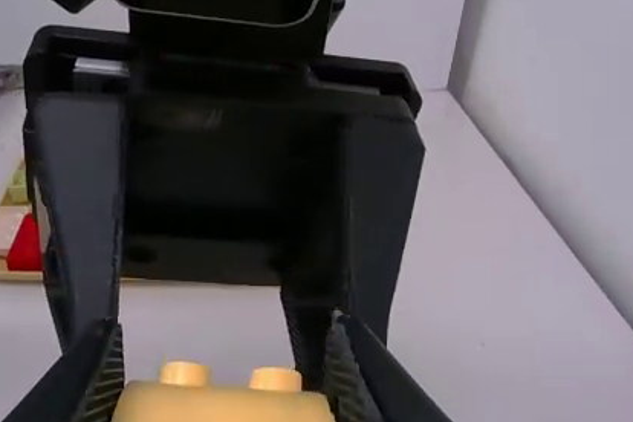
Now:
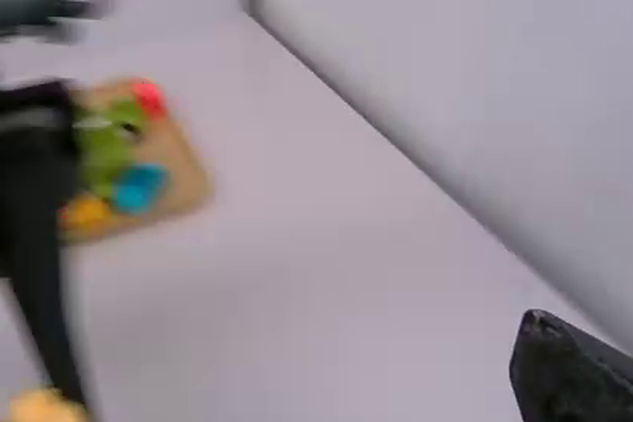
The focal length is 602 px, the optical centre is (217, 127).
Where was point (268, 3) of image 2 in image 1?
[471, 86]
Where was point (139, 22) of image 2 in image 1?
hidden
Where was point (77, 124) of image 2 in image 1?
moved
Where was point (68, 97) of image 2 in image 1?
moved
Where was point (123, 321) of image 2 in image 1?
hidden
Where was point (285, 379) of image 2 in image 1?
out of view
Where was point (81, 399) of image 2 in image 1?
moved
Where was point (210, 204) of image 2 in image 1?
hidden
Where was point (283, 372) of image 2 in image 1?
out of view
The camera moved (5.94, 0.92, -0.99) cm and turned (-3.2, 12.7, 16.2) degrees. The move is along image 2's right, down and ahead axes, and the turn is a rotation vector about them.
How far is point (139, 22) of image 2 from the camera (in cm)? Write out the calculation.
In image 1: hidden, so can't triangulate
Estimated depth ≈ 87.8 cm
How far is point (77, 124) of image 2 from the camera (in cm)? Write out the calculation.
In image 1: it moved, so can't triangulate
Estimated depth ≈ 19.0 cm
